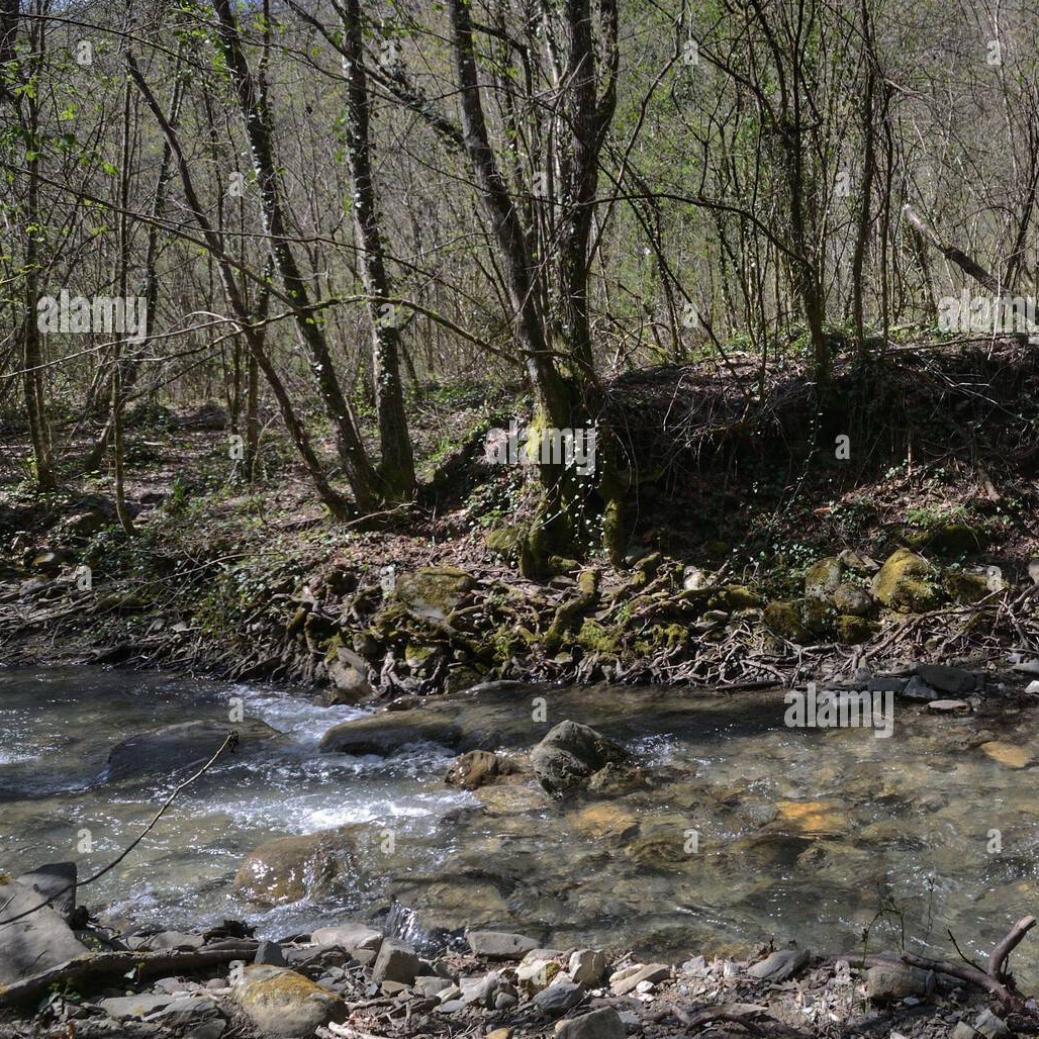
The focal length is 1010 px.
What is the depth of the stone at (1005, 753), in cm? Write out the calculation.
Opposite edges: (982, 749), (1035, 762)
Actual size: about 35.1 cm
Size in pixels = sqrt((1035 - 982)^2 + (762 - 749)^2) = 55 px
Distance = focal length * actual size / size in pixels = 1010 * 35.1 / 55 = 644.6 cm
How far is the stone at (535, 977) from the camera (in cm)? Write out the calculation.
Opposite edges: (516, 970), (560, 970)
Actual size: about 18.4 cm
Size in pixels = 560 - 516 = 44 px
Distance = focal length * actual size / size in pixels = 1010 * 18.4 / 44 = 422.4 cm
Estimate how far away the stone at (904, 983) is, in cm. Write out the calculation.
Opposite edges: (866, 982), (935, 982)
Actual size: about 25.5 cm
Size in pixels = 935 - 866 = 69 px
Distance = focal length * actual size / size in pixels = 1010 * 25.5 / 69 = 373.3 cm
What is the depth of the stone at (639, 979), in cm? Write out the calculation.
Opposite edges: (609, 986), (669, 967)
Actual size: about 26.0 cm
Size in pixels = sqrt((669 - 609)^2 + (986 - 967)^2) = 63 px
Distance = focal length * actual size / size in pixels = 1010 * 26.0 / 63 = 416.8 cm
